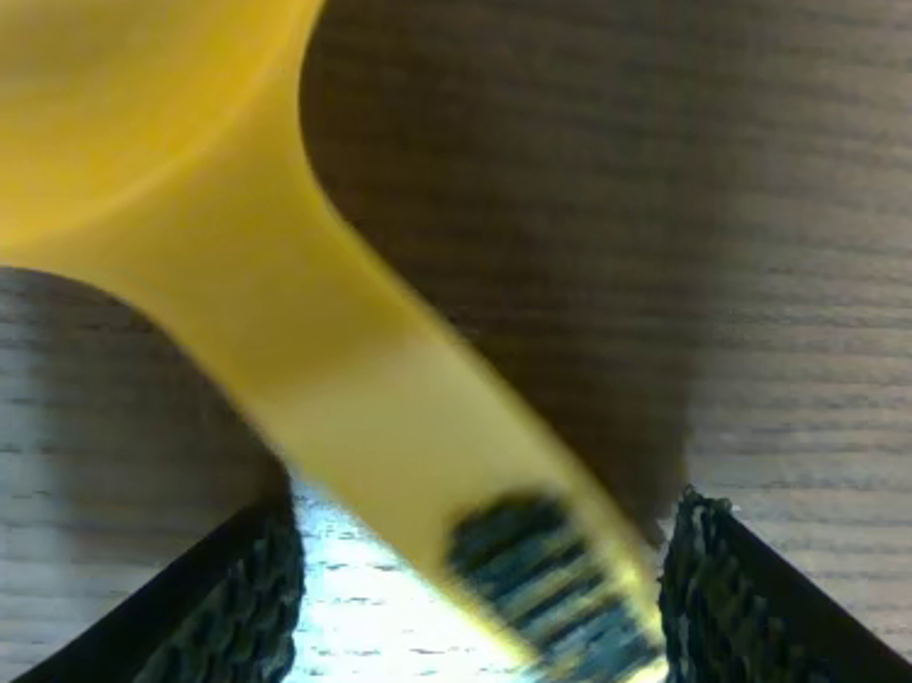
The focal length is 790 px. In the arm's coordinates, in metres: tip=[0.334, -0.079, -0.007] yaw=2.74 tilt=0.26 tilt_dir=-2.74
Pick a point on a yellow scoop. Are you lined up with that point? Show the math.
Yellow scoop: pixel (10, 10)
Spot straight below the gripper: (475, 555)
Error right in the picture ≈ -0.044 m
Error up in the picture ≈ 0.063 m
Picture right, in the arm's axes = (cos(yaw), sin(yaw)) = (cos(2.74), sin(2.74)) = (-0.920, 0.391)
Picture up, in the arm's axes = (-sin(yaw), cos(yaw)) = (-0.391, -0.920)
Move = error right × picture right + error up × picture up = -0.044 × (-0.920, 0.391) + 0.063 × (-0.391, -0.920) = (0.016, -0.075) m
Target = tip + move = (0.334, -0.079) + (0.016, -0.075) = (0.350, -0.154) m
Length of the move = √(0.016² + (-0.075)²) = 0.077 m
Lined up (within 0.02 m)? 0.077 ≥ 0.02, so no
